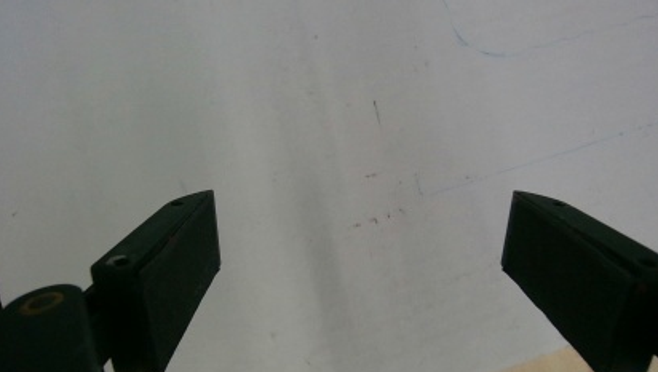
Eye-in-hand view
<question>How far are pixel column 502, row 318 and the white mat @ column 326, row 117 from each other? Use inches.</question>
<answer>6.6 in</answer>
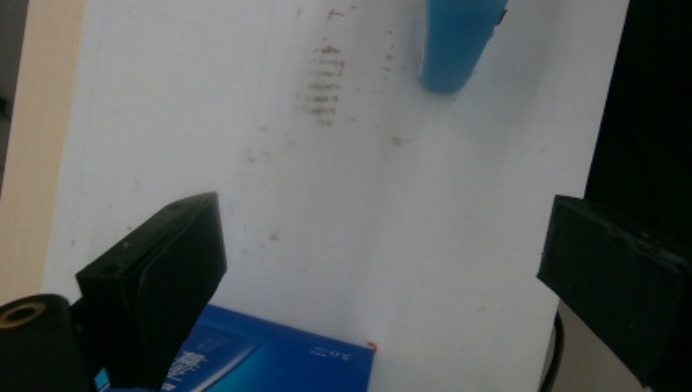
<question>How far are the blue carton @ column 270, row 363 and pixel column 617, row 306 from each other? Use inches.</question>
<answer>9.8 in</answer>
